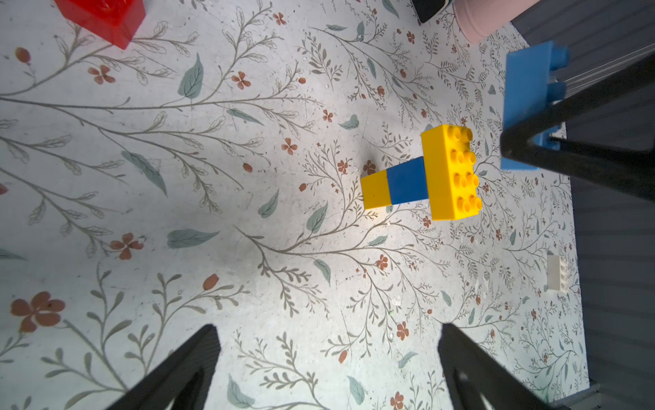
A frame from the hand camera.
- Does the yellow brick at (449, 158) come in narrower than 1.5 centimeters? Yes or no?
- no
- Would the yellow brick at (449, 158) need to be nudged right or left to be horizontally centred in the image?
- left
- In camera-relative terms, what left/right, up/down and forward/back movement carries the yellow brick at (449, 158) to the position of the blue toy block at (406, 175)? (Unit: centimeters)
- 1.5 centimeters left, 0.6 centimeters down, 3.6 centimeters forward
